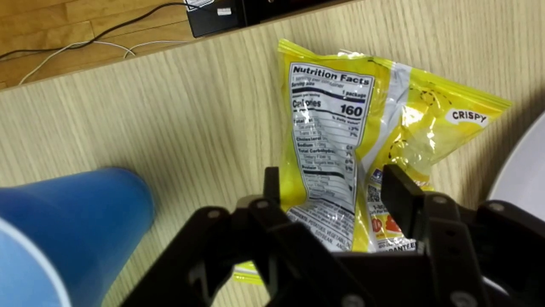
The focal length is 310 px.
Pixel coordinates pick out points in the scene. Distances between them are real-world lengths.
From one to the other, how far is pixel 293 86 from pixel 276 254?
0.352 ft

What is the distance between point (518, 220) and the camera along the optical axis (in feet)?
0.35

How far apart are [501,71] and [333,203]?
14.2cm

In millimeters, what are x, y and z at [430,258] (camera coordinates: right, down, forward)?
(41, 29, 83)

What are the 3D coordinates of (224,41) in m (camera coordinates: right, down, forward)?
(-0.033, -0.070, 0.202)

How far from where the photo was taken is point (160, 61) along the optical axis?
0.674 ft

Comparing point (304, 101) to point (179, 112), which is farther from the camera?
point (179, 112)

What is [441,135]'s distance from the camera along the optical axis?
0.16m

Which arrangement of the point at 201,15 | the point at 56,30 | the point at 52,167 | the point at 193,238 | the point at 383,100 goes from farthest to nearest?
the point at 56,30, the point at 201,15, the point at 52,167, the point at 383,100, the point at 193,238

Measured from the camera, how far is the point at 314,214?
0.18 meters

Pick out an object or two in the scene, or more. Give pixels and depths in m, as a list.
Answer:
- yellow snack bag [330, 149]: 0.171 m

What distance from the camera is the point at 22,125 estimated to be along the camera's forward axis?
0.707 feet

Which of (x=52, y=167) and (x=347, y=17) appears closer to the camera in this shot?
(x=347, y=17)

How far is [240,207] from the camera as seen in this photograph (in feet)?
0.42

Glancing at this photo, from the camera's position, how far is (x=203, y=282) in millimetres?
95

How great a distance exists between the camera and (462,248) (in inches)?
3.31

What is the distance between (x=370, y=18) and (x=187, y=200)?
0.17 meters

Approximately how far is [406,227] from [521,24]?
162 mm
